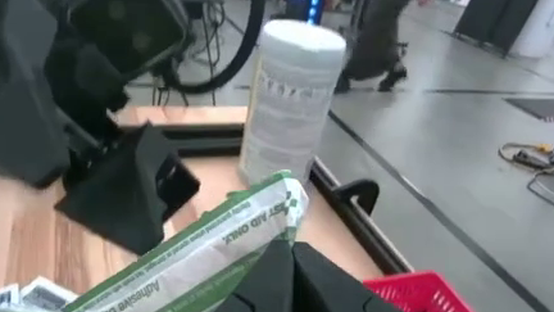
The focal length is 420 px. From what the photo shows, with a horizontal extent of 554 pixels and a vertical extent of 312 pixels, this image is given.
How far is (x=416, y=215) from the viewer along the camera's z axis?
216.1 cm

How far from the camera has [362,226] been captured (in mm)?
547

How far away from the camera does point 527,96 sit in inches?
167.55

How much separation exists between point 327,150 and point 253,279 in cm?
253.7

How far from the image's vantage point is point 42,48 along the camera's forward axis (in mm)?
148

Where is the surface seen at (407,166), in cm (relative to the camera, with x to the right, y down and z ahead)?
(78.8, 6.7, 259.5)

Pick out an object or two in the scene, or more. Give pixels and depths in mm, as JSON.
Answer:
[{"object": "narrow green-white strip packet", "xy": [186, 268], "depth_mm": 98}]

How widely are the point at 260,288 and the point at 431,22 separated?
21.030 ft

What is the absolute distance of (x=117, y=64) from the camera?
8.07 inches

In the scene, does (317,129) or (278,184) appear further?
(317,129)

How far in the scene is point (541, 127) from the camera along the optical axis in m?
3.588

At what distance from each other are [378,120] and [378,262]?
2751 mm

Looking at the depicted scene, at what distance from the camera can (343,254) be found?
0.511 m

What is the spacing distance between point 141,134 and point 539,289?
213.3cm

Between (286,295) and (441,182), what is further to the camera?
(441,182)

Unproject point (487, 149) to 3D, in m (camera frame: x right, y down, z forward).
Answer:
(1.489, -0.039, 3.051)

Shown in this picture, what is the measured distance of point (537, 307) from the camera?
68.56 inches

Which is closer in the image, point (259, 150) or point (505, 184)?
point (259, 150)
